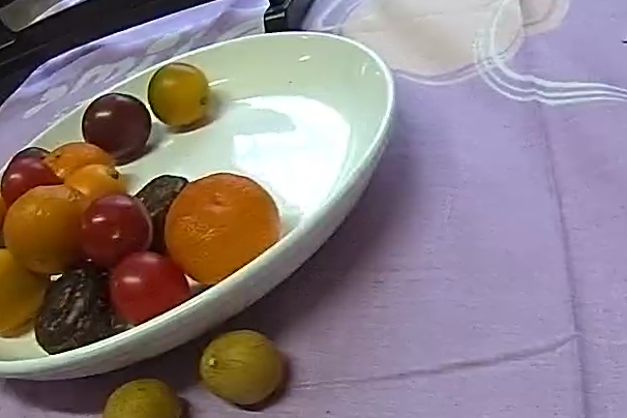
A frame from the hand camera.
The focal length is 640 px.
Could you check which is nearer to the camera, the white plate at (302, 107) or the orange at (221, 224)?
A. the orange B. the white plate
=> A. the orange
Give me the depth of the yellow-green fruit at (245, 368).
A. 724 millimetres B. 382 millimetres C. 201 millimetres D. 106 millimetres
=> C. 201 millimetres
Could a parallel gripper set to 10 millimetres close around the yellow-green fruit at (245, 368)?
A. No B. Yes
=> A. No
